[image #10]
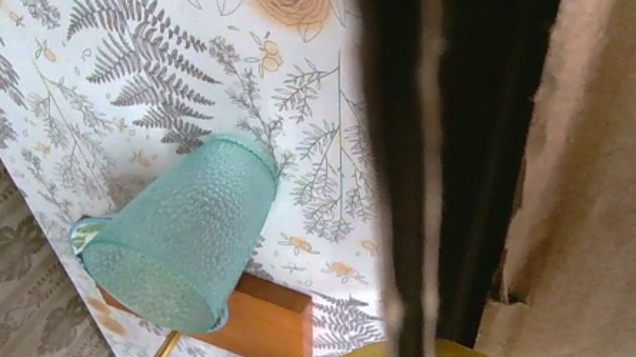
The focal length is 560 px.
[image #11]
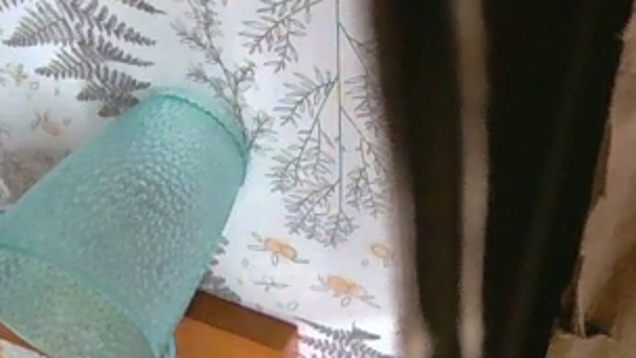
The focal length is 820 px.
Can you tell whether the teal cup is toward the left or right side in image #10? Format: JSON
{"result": "left"}

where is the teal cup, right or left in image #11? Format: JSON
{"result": "left"}

